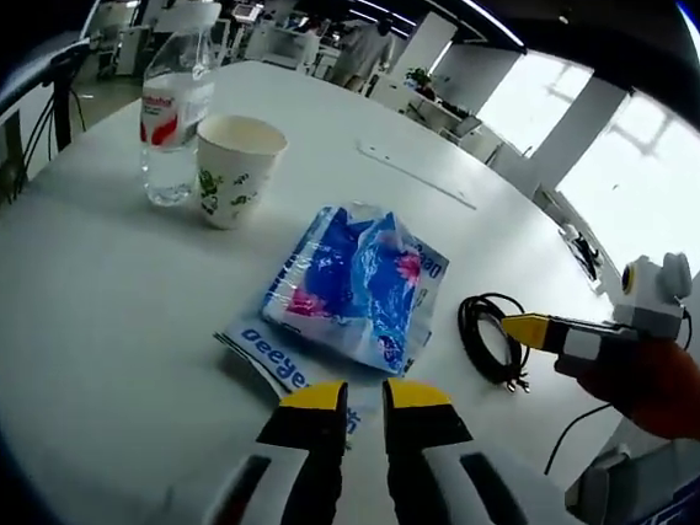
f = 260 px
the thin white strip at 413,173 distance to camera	0.474 m
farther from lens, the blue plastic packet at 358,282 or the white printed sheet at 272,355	the blue plastic packet
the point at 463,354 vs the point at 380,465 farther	the point at 463,354
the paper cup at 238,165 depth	0.158 m
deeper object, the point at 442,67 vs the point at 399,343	the point at 442,67
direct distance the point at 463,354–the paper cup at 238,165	0.255 m
